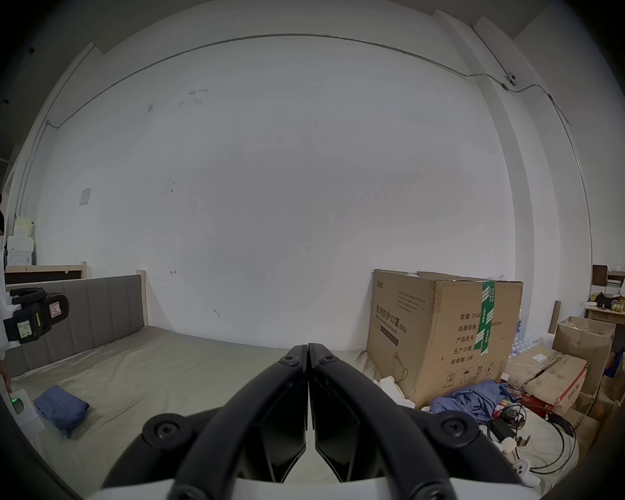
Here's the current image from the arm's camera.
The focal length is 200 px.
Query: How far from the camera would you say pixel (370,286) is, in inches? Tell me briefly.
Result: Its depth is about 45.1 in.
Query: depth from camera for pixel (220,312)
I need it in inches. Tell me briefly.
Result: Roughly 43.6 in from the viewpoint.
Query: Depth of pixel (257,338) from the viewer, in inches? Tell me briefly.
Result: It's 43.5 in away.
